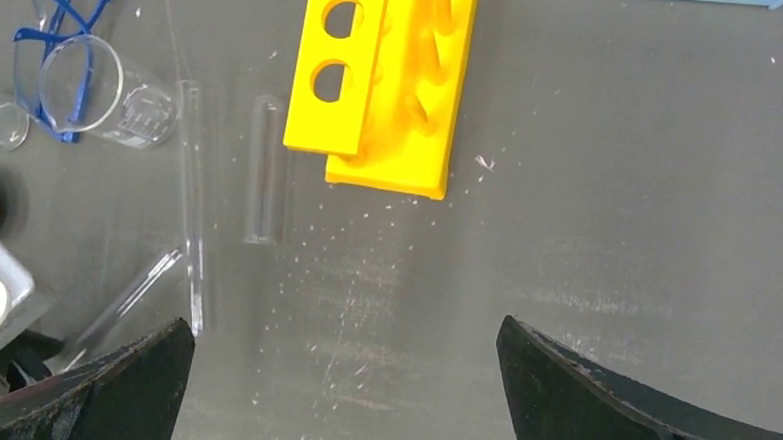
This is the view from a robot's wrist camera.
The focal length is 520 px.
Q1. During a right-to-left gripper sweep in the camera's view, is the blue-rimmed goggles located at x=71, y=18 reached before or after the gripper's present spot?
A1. after

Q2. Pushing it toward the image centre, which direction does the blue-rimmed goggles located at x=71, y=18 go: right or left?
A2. right

